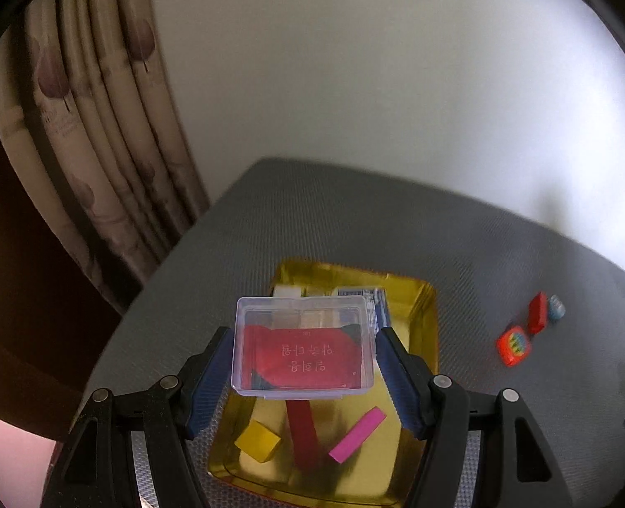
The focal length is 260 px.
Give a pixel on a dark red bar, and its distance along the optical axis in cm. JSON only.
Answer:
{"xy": [304, 433], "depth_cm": 19.2}

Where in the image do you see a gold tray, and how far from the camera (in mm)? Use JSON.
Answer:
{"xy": [426, 315], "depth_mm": 260}

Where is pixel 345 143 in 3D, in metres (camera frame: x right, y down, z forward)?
(0.072, -0.239, 0.509)

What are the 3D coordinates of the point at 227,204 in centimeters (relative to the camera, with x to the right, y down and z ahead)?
(-16.0, -9.4, 45.5)

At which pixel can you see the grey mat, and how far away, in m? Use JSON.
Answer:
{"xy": [349, 233], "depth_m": 0.399}

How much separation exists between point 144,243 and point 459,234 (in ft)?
2.409

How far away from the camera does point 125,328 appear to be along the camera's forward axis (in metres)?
0.281

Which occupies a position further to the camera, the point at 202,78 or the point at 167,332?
the point at 202,78

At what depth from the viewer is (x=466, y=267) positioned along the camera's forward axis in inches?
13.66

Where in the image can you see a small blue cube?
(556, 308)

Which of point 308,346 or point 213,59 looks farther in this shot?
point 213,59

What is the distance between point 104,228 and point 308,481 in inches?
24.16

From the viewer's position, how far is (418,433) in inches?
2.34

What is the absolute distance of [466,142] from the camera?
0.402m

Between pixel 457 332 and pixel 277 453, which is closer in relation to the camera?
pixel 277 453

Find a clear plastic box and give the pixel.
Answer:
[304,348]

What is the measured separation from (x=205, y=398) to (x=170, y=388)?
13 millimetres

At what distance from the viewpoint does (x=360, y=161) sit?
0.529 meters

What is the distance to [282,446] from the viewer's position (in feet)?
0.652

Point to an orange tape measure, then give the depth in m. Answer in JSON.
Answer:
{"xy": [513, 348], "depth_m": 0.236}

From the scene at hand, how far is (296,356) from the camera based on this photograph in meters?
0.119

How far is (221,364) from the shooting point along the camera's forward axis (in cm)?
9.2

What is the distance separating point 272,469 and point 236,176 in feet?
2.228
